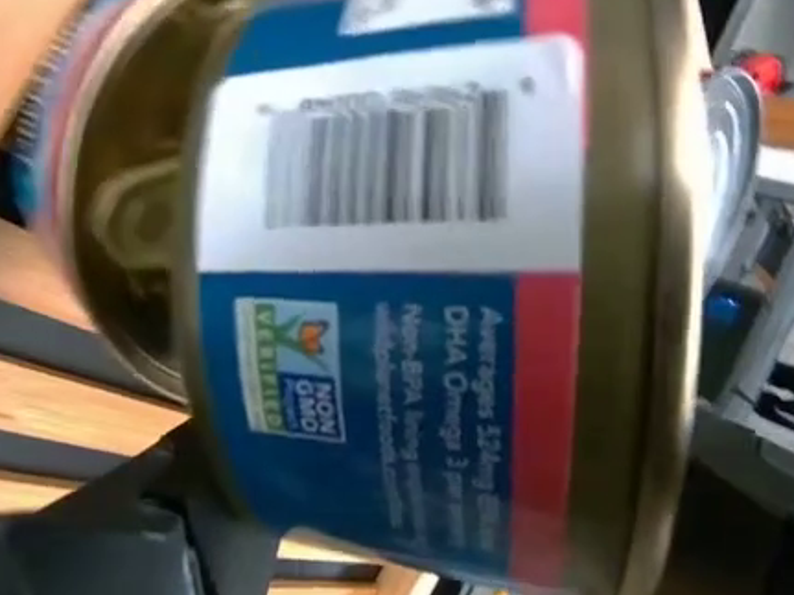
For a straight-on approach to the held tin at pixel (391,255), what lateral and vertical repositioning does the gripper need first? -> Relative to where the gripper currently aims, the held tin at pixel (391,255) lies 8 mm to the left and 40 mm up.
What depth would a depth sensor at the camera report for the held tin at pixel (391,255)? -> The held tin at pixel (391,255) sits 54 mm from the camera.
